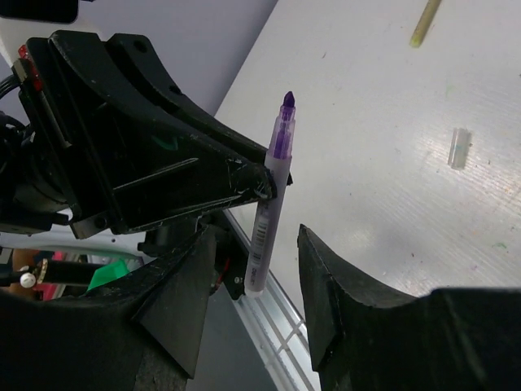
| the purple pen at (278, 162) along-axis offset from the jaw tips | 13 mm |
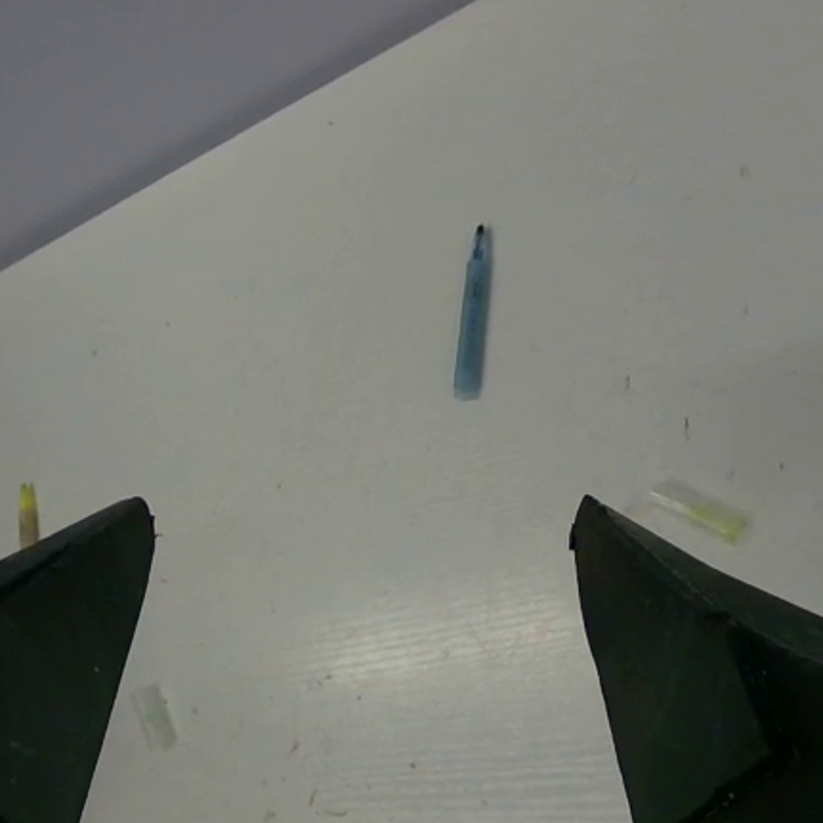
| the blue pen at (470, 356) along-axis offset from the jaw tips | 214 mm |
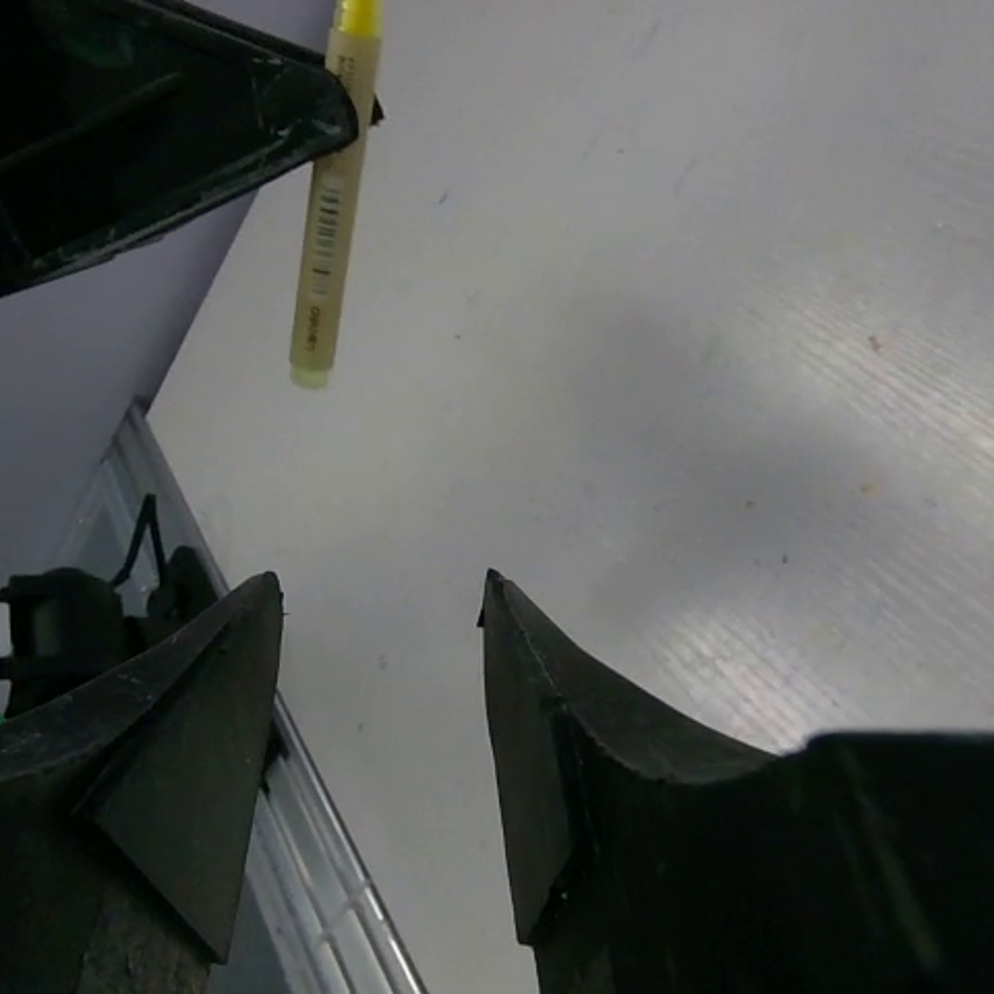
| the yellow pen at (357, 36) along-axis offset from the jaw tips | 92 mm |
